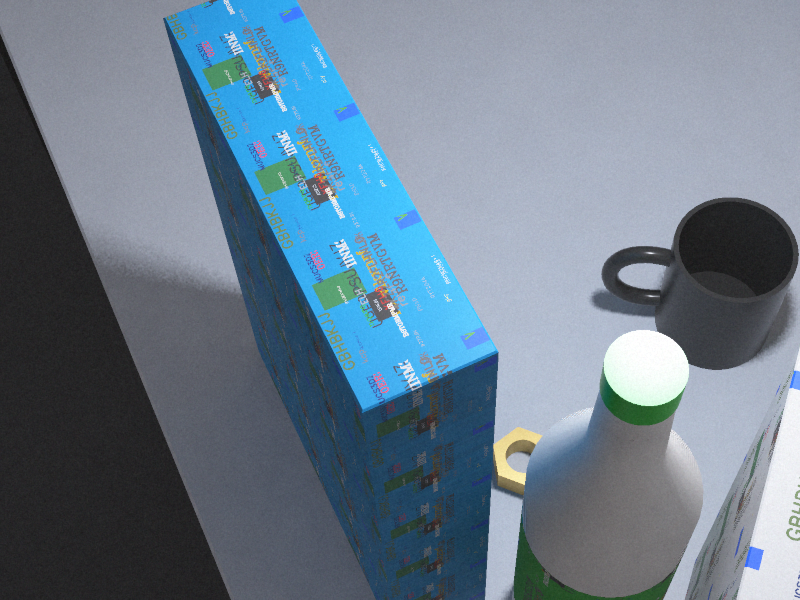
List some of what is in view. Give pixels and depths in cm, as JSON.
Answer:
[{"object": "mug", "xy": [723, 264], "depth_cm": 82.7}]

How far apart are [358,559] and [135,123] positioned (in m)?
0.349

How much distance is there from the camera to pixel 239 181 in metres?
0.536

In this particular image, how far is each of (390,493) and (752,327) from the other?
1.009 ft

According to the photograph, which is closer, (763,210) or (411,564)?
(411,564)

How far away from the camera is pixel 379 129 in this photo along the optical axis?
90.5 centimetres

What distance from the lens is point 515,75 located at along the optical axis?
0.923 m

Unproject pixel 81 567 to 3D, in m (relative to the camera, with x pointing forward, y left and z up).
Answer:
(1.679, 0.397, -0.334)

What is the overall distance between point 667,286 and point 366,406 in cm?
35.6

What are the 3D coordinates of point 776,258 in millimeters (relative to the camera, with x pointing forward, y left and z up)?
(782, -219, 24)

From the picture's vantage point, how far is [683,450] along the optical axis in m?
0.559

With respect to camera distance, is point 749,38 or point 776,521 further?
point 749,38

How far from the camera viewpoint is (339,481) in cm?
66.2

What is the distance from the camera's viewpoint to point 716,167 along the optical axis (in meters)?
0.879

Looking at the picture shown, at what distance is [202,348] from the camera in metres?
0.829

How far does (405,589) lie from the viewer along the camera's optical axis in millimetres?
659

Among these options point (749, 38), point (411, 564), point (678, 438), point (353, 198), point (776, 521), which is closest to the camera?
point (776, 521)

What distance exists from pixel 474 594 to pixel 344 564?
0.081 meters
